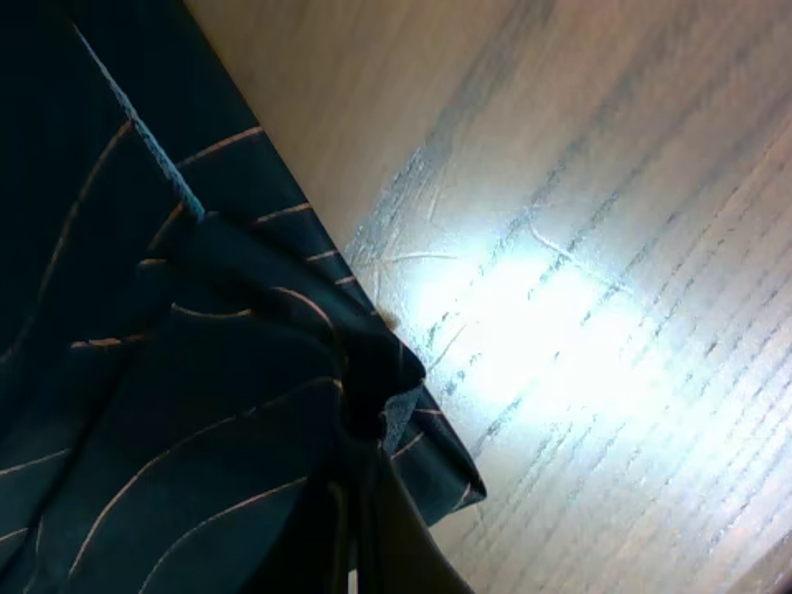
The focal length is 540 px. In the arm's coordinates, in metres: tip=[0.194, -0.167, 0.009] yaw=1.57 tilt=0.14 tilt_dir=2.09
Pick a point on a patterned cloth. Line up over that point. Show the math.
Patterned cloth: at (117, 357)
Going straight down, the gripper lands at: (337, 425)
Error right in the image: about -0.043 m
Error up in the image: about 0.018 m
Image right, in the arm's axes = (cos(yaw), sin(yaw)) = (cos(1.57), sin(1.57)) = (0.001, 1.000)
Image up, in the arm's axes = (-sin(yaw), cos(yaw)) = (-1.000, 0.001)
Move = error right * image right + error up * image up = -0.043 * (0.001, 1.000) + 0.018 * (-1.000, 0.001) = (-0.018, -0.043) m
Goal = tip + move = (0.194, -0.167) + (-0.018, -0.043) = (0.176, -0.210) m
Length of the move = sqrt((-0.018)^2 + (-0.043)^2) = 0.047 m
Already lined up (within 0.02 m)? 0.047 >= 0.02, so no
